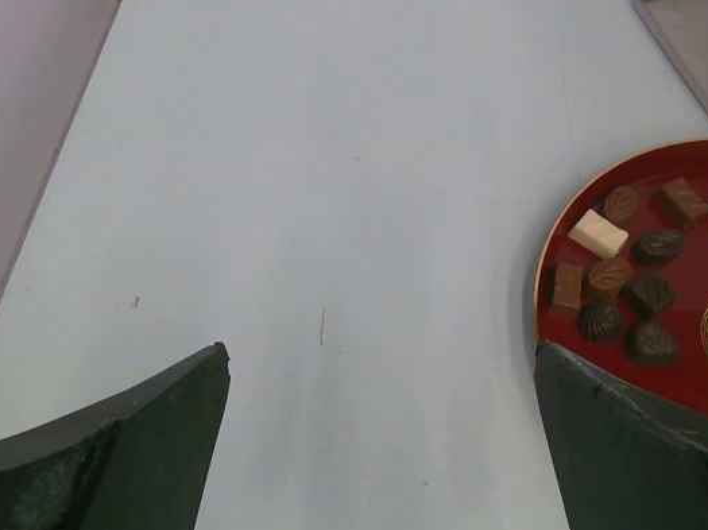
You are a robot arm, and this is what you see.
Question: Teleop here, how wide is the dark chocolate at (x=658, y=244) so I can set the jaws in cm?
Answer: 2.4

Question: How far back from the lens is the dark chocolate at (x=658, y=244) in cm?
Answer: 36.4

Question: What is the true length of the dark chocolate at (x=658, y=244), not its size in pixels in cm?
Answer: 3.3

